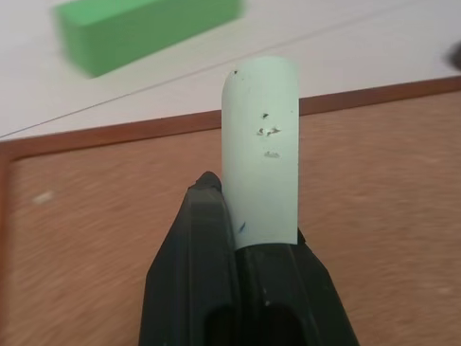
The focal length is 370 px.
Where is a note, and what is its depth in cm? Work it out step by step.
Position in the image: (261, 155)
Edge pixels: (221, 152), (298, 152)
Apparent span = 298 - 221 = 77 px
True span ≈ 1.6 cm
Depth = focal length × true span / apparent span = 370 × 1.6 / 77 = 7.7 cm
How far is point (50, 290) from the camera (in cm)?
16.0
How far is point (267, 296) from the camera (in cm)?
5.9
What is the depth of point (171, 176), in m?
0.216
